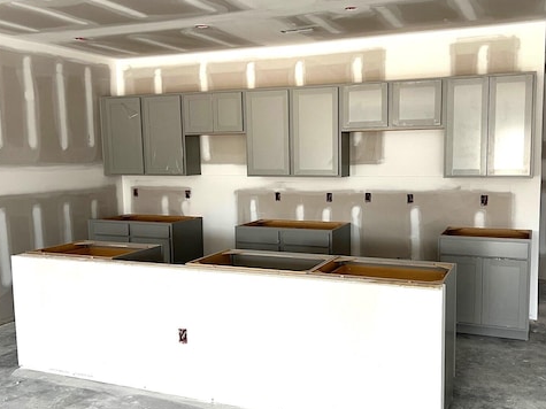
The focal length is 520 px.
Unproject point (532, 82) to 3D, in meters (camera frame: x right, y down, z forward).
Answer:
(2.10, -0.99, 4.13)

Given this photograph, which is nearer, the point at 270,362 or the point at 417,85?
the point at 270,362

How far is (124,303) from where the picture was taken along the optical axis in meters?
3.32

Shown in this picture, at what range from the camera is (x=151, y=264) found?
129 inches

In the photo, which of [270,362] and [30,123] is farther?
[30,123]

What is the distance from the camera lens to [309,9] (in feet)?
12.9

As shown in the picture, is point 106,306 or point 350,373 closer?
point 350,373

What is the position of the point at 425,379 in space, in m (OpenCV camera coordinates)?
(0.77, 0.88, 2.57)

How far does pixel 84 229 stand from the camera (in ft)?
18.8

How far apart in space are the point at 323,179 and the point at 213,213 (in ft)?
4.39

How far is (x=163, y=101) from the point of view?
5.57 m

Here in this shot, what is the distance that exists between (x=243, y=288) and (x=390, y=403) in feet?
3.28

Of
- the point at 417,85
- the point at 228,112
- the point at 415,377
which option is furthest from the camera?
the point at 228,112

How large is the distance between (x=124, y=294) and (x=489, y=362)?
99.8 inches

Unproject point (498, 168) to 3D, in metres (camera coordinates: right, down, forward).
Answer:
(1.89, -0.30, 4.30)

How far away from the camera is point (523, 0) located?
3.67 m

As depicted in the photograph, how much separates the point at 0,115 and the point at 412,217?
3.86 m

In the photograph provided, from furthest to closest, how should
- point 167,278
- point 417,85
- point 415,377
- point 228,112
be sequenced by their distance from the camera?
point 228,112 > point 417,85 > point 167,278 > point 415,377

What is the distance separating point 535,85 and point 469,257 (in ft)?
4.98

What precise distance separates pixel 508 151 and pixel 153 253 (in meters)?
2.95

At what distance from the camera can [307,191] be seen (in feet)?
17.8

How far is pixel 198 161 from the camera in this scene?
5.84 m

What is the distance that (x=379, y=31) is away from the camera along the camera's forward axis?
4.67 meters
